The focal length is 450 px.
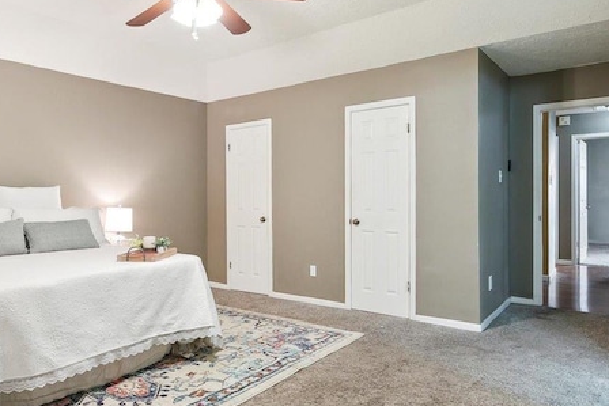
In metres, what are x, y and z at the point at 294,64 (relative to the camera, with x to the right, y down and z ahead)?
(-0.12, -1.54, 4.96)

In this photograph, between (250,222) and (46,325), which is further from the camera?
(250,222)

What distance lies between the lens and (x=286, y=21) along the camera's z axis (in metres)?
4.27

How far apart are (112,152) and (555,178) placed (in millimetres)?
6550

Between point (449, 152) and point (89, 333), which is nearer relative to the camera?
point (89, 333)

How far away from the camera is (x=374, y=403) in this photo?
2626 mm

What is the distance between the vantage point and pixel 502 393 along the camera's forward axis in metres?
2.83

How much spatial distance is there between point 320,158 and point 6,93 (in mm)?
3133

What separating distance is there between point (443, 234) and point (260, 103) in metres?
2.64

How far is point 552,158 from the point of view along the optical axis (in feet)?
22.9

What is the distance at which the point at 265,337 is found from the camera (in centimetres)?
376

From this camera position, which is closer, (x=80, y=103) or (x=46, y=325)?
(x=46, y=325)

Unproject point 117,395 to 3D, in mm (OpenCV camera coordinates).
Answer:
(-1121, 1153, 2618)

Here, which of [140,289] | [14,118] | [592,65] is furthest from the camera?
[592,65]

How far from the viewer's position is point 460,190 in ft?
13.7

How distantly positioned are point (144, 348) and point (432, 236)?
2733 mm

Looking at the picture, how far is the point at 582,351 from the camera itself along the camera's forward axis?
3636 millimetres

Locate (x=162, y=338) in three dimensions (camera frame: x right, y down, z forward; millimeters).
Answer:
(-958, 912, 2959)

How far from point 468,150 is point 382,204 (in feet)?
3.13

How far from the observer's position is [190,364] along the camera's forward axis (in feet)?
10.3

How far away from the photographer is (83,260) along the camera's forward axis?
3077 millimetres

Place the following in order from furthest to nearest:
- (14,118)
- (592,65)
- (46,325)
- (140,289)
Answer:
(592,65) > (14,118) > (140,289) > (46,325)

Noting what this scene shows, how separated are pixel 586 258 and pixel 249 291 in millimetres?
6442
